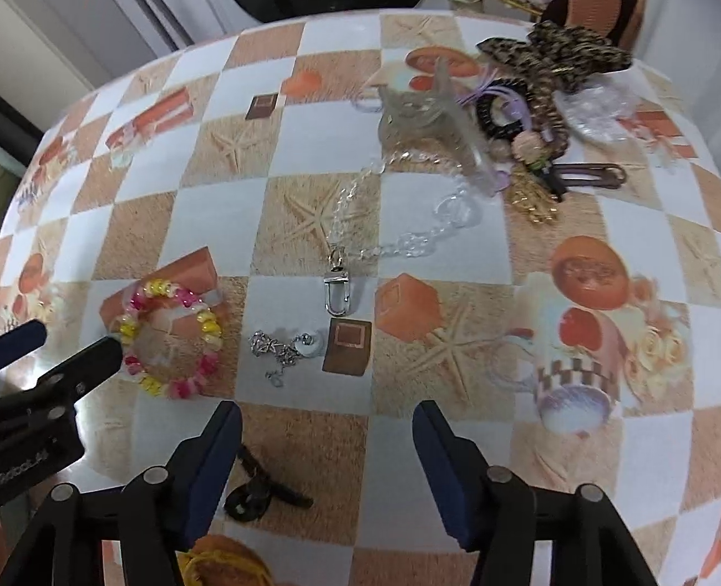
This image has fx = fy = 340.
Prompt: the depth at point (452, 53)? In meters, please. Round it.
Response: It's roughly 0.21 m from the lens.

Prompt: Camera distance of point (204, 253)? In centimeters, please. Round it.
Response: Somewhere near 18 cm.

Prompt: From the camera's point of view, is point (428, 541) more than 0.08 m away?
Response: Yes

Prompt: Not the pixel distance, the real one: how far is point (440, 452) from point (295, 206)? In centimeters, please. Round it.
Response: Around 14 cm, point to point.

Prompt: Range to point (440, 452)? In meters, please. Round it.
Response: Maybe 0.09 m.

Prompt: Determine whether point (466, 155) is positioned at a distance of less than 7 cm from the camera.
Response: No

